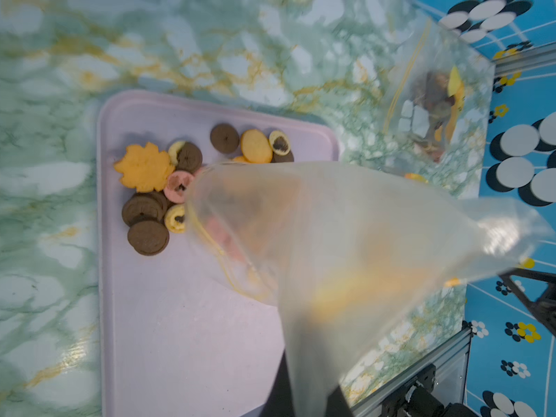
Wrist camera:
From where this photo was taken, how far away is the spot at (x=272, y=117)?
Answer:
about 28.5 centimetres
Which is closest to the camera between the spot at (x=82, y=91) and the spot at (x=553, y=360)?
Answer:
the spot at (x=82, y=91)
How far does the camera sit from the spot at (x=39, y=115)?
Answer:
about 20.7 centimetres
Between the spot at (x=383, y=385) and the spot at (x=199, y=138), which is nearer the lens?
Answer:
the spot at (x=199, y=138)
From this vantage point, how far off is the spot at (x=40, y=361)?
Answer:
about 23.7 centimetres
